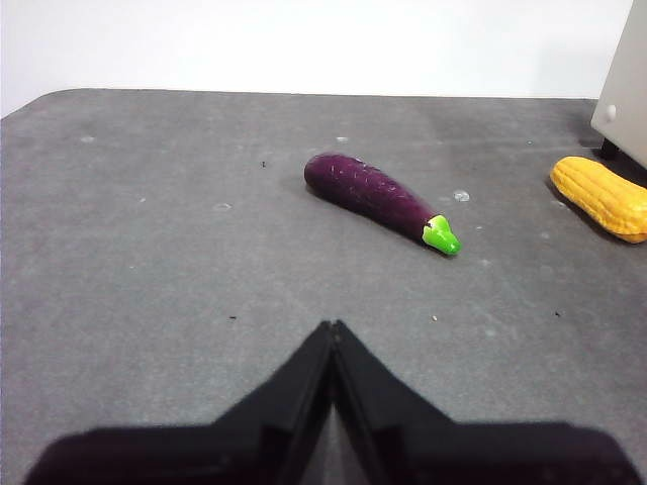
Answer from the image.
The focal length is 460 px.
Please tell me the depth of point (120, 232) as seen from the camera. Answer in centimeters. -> The camera is 37.6 centimeters from point (120, 232).
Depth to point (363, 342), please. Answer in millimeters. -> Looks like 285 millimeters.
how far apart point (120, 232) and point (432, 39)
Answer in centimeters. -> Close to 54.0 centimeters.
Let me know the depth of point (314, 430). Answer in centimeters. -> Somewhere near 9.4 centimeters.
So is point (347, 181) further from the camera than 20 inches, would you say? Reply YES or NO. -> NO
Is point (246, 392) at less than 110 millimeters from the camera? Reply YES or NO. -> NO
